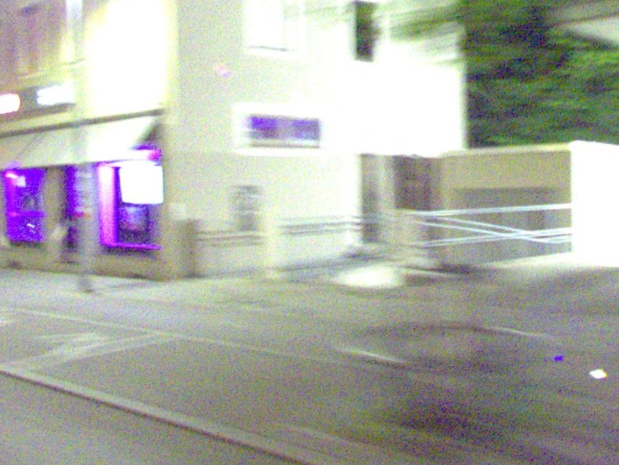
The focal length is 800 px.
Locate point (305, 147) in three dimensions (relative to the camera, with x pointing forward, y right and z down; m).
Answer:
(17.02, -0.06, -1.74)

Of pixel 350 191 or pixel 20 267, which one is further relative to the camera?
pixel 20 267

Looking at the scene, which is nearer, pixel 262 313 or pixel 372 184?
pixel 262 313

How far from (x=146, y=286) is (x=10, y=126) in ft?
24.6

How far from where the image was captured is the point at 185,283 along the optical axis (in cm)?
1474

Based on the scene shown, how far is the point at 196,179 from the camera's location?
15.1 meters

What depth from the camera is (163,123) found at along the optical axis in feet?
49.2

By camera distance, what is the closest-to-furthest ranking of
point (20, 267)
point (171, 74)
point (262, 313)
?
point (262, 313), point (171, 74), point (20, 267)

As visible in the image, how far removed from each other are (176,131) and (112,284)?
3099mm

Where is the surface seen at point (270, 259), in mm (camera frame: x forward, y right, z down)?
(14540, -673, 456)

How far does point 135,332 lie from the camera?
387 inches

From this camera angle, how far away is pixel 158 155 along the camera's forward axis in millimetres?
15123

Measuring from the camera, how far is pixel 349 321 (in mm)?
9314

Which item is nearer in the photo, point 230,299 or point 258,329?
point 258,329

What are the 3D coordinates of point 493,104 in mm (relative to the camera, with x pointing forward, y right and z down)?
(22008, 5176, -3471)

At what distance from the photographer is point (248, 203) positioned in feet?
52.1

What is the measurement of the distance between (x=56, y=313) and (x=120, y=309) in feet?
2.87

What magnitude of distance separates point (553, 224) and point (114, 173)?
9.44m

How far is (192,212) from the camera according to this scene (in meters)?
15.1

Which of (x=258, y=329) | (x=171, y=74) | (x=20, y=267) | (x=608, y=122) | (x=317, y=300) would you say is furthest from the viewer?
(x=608, y=122)

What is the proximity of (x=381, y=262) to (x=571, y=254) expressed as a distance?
3.97 m

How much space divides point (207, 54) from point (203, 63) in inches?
7.9

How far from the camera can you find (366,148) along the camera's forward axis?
18.2 meters
